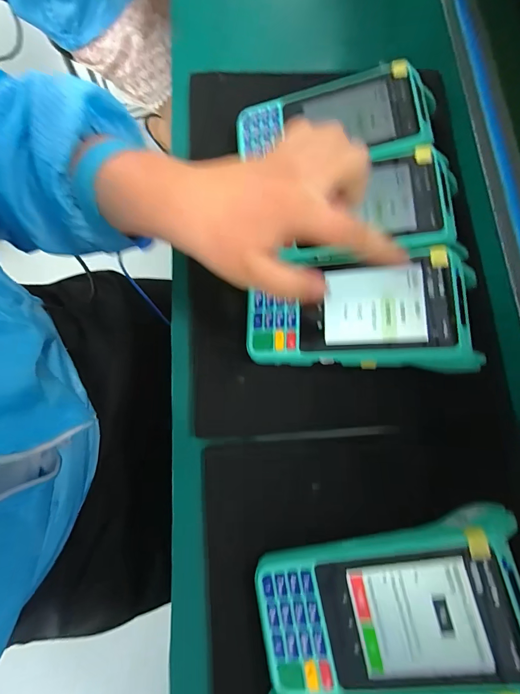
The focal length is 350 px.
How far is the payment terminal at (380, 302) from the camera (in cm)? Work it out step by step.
Opposite edges: (247, 309), (468, 309)
Actual size ≈ 15.5 cm
Size in the image = 468 − 247 = 221 px
Depth = focal length × actual size ÷ size in the image = 350 × 15.5 ÷ 221 = 24.5 cm
